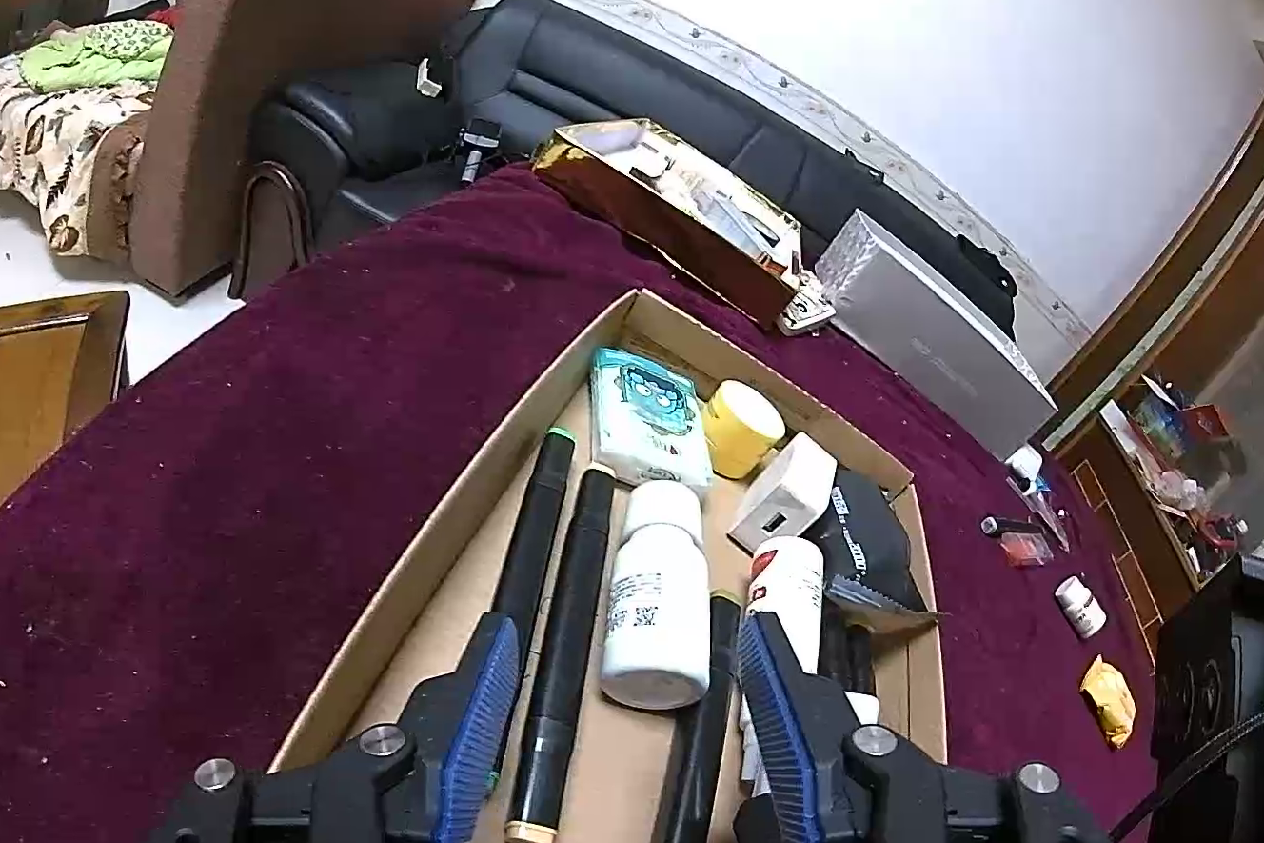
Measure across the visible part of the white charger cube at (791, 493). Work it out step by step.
Physical size ~ 5.9 cm
Edges: (743, 550), (827, 452)
Size in pixels = sqrt((827 - 743)**2 + (550 - 452)**2) = 129 px
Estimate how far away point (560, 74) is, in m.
1.22
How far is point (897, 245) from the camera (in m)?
0.62
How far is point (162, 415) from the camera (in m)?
0.15
